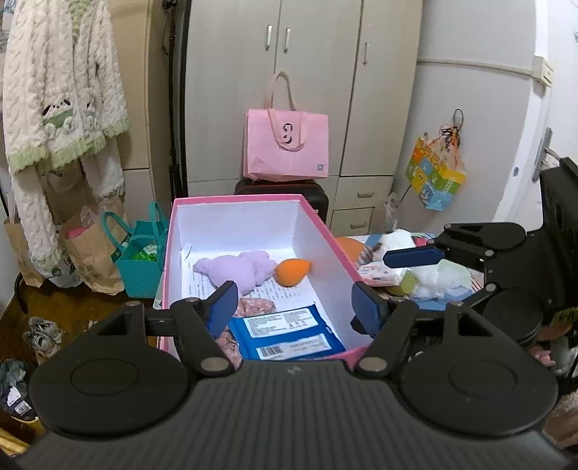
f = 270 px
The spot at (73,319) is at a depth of 88.1cm.
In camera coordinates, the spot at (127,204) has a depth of 112.4cm.
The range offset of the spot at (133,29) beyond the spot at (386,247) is 28.3cm.
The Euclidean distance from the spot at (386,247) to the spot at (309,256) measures 13.7cm.
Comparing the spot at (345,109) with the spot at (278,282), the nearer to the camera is the spot at (278,282).
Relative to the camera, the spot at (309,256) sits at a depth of 41.5cm.
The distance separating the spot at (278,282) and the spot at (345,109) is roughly 93.8cm.
